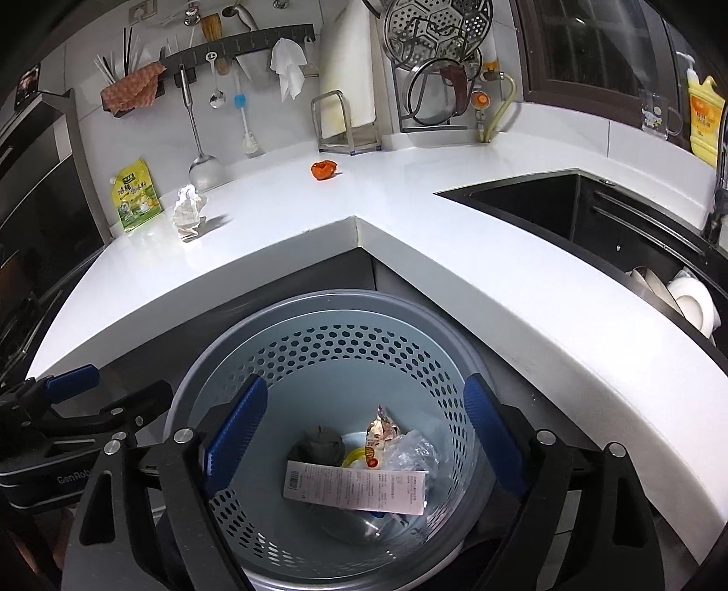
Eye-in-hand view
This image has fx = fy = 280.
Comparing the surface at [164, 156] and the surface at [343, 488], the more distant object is the surface at [164, 156].
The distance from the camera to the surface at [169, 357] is 244mm.
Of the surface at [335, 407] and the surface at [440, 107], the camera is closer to the surface at [335, 407].
